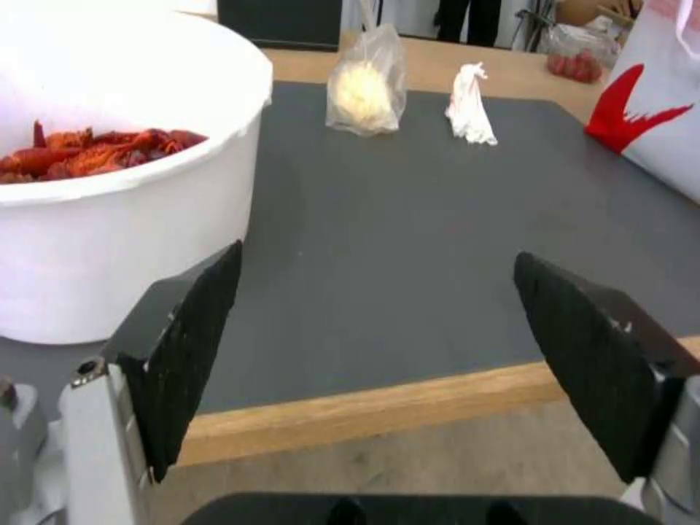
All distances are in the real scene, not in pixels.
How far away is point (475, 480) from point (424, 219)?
908mm

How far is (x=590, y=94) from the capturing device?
702 mm

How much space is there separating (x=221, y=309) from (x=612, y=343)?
0.352 ft

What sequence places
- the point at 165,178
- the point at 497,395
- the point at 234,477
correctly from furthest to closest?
the point at 234,477
the point at 497,395
the point at 165,178

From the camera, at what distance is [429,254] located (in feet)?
0.988

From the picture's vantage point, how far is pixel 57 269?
160 millimetres

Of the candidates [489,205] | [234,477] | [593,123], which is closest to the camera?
[489,205]

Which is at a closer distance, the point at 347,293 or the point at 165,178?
the point at 165,178

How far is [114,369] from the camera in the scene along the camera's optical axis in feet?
0.245

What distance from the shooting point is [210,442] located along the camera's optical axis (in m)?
0.190

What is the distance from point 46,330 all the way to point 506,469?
3.843 ft

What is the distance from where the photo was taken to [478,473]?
1045mm

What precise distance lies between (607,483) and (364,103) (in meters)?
1.213

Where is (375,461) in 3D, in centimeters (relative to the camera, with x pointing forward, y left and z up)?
(102.6, -7.6, -42.3)

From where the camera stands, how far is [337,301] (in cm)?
25.5

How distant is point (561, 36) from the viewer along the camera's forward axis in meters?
0.765

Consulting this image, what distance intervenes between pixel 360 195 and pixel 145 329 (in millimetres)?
274

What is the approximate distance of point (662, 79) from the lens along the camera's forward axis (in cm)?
42.2

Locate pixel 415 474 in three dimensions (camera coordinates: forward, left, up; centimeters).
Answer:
(101.7, -19.1, -44.8)

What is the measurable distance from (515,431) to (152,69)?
122.9cm

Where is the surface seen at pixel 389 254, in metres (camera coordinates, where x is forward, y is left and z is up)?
(0.295, -0.033, 0.008)

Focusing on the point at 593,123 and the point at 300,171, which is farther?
the point at 593,123

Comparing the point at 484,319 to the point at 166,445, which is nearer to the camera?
the point at 166,445
